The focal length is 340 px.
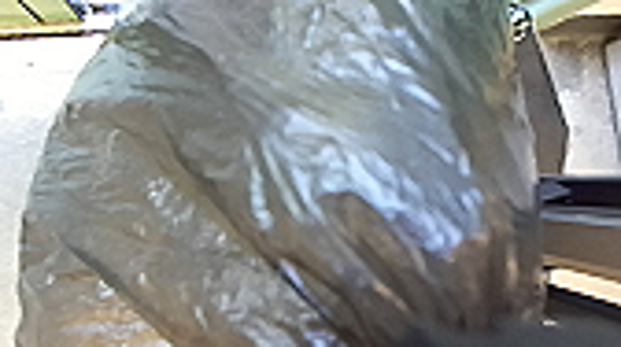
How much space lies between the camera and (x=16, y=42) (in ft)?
2.62

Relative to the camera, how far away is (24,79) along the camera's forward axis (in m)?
0.78

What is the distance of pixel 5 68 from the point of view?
0.66m

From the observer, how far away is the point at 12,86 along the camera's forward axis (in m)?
0.76

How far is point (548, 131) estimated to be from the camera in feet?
1.85

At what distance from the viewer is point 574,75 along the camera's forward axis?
1.06 metres

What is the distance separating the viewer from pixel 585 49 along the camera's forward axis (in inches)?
42.19
